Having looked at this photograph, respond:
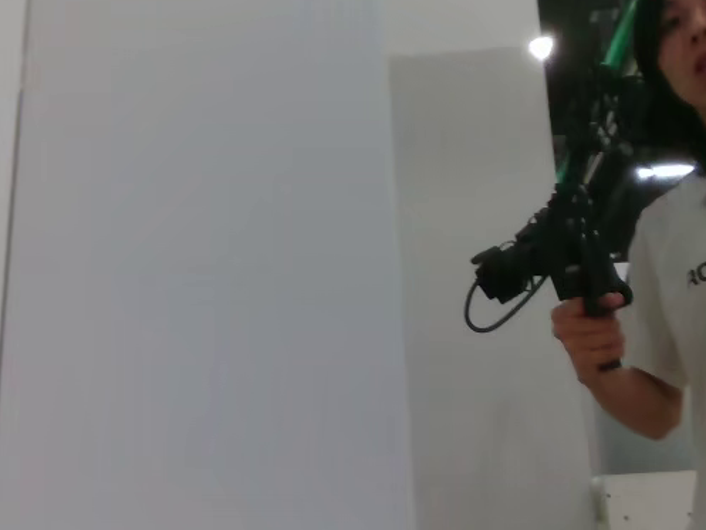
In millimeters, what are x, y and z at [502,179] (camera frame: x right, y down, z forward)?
(332, -190, 1916)

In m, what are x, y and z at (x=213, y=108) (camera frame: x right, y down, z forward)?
(-0.152, -0.171, 0.950)

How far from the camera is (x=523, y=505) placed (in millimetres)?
1684

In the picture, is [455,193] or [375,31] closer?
[375,31]

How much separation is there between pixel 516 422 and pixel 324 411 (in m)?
0.968

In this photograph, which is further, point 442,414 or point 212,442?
point 442,414

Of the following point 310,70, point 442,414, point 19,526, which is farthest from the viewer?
point 442,414

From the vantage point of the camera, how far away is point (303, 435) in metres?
0.839

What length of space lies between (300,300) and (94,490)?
263mm

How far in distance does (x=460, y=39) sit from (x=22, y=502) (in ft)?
5.069

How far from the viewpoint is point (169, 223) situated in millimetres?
907

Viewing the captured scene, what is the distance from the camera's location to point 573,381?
174.6 centimetres

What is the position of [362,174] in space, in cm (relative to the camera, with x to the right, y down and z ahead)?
(1.1, -9.8, 93.1)

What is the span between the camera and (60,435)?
2.742ft

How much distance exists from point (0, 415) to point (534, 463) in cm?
113.6

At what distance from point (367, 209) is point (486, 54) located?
1.226 m

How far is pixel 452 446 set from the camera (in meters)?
1.716

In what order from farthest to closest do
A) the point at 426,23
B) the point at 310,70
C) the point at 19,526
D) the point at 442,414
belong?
1. the point at 426,23
2. the point at 442,414
3. the point at 310,70
4. the point at 19,526

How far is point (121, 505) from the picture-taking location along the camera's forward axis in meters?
0.816

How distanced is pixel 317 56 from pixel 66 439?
48.5 cm

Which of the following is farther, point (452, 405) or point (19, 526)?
point (452, 405)

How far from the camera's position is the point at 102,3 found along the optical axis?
987 mm

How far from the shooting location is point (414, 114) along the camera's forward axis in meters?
1.984
